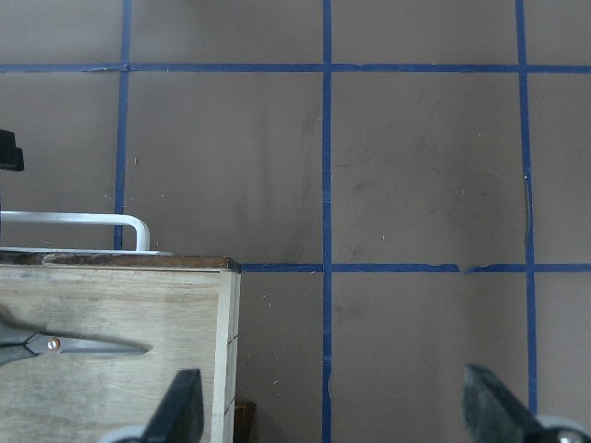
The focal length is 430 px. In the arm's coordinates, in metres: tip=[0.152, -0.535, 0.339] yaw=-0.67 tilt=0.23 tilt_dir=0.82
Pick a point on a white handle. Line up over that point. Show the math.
White handle: pixel (6, 216)
Going straight down, the gripper lands at: (306, 310)
Error right in the image ≈ -0.249 m
Error up in the image ≈ 0.091 m
Image right, in the arm's axes = (cos(yaw), sin(yaw)) = (cos(-0.67), sin(-0.67)) = (0.784, -0.621)
Image up, in the arm's axes = (-sin(yaw), cos(yaw)) = (0.621, 0.784)
Move = error right × image right + error up × image up = -0.249 × (0.784, -0.621) + 0.091 × (0.621, 0.784) = (-0.139, 0.226) m
New position = tip + move = (0.152, -0.535) + (-0.139, 0.226) = (0.013, -0.309) m
Distance to move = √((-0.139)² + 0.226²) = 0.265 m
Lined up already (within 0.02 m)? 0.265 ≥ 0.02, so no
